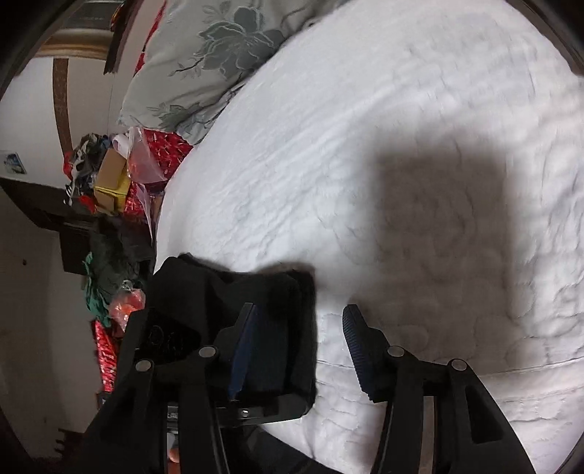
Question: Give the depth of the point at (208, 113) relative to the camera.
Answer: approximately 43 centimeters

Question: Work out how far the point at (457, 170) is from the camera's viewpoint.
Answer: approximately 8 centimeters

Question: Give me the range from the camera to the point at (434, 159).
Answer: approximately 9 centimeters

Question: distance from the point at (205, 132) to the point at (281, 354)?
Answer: approximately 52 centimeters

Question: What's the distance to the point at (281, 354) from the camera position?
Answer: approximately 14 centimeters

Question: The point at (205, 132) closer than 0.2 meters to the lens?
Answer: no

